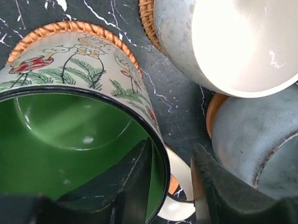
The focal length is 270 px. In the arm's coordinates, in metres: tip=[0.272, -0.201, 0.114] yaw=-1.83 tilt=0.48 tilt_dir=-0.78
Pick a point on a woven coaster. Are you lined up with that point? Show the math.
Woven coaster: at (61, 29)
Where the gripper would land: (144, 85)
Gap right in the image ≈ -0.058 m
Gap up in the image ≈ 0.051 m
Image right, in the arm's axes = (cos(yaw), sin(yaw)) = (cos(-1.83), sin(-1.83)) = (-0.256, -0.967)
Image up, in the arm's axes = (-sin(yaw), cos(yaw)) = (0.967, -0.256)
Move = gap right × image right + gap up × image up = -0.058 × (-0.256, -0.967) + 0.051 × (0.967, -0.256) = (0.064, 0.043) m
Goal = tip + move = (0.272, -0.201) + (0.064, 0.043) = (0.336, -0.158) m
Length of the move = √(0.064² + 0.043²) = 0.077 m
Lined up (within 0.02 m)? 0.077 ≥ 0.02, so no
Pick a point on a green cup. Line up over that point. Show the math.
Green cup: at (54, 143)
Where the gripper would land: (144, 85)
Gap right in the image ≈ -0.074 m
Gap up in the image ≈ -0.029 m
Image right, in the arm's axes = (cos(yaw), sin(yaw)) = (cos(-1.83), sin(-1.83)) = (-0.256, -0.967)
Image up, in the arm's axes = (-sin(yaw), cos(yaw)) = (0.967, -0.256)
Move = gap right × image right + gap up × image up = -0.074 × (-0.256, -0.967) + (-0.029) × (0.967, -0.256) = (-0.009, 0.079) m
Goal = tip + move = (0.272, -0.201) + (-0.009, 0.079) = (0.263, -0.122) m
Length of the move = √((-0.009)² + 0.079²) = 0.080 m
Already lined up (within 0.02 m)? 0.080 ≥ 0.02, so no
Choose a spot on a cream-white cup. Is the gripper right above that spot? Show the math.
Cream-white cup: at (247, 12)
Where the gripper would land: (144, 85)
Gap right in the image ≈ 0.074 m
Gap up in the image ≈ 0.061 m
Image right, in the arm's axes = (cos(yaw), sin(yaw)) = (cos(-1.83), sin(-1.83)) = (-0.256, -0.967)
Image up, in the arm's axes = (-sin(yaw), cos(yaw)) = (0.967, -0.256)
Move = gap right × image right + gap up × image up = 0.074 × (-0.256, -0.967) + 0.061 × (0.967, -0.256) = (0.040, -0.087) m
Goal = tip + move = (0.272, -0.201) + (0.040, -0.087) = (0.312, -0.288) m
Length of the move = √(0.040² + (-0.087)²) = 0.096 m
Lined up (within 0.02 m)? 0.096 ≥ 0.02, so no
